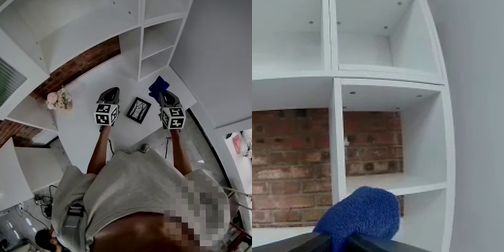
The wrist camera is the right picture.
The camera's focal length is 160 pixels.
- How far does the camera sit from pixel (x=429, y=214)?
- Looks like 43.7 cm.
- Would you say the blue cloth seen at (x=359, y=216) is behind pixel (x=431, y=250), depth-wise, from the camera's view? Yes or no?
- no
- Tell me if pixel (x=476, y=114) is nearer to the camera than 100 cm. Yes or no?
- yes
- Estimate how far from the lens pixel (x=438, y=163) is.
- 42.5 cm from the camera.
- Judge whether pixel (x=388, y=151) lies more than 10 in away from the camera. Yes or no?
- yes
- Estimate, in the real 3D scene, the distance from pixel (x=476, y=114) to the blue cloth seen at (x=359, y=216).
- approx 68.9 cm
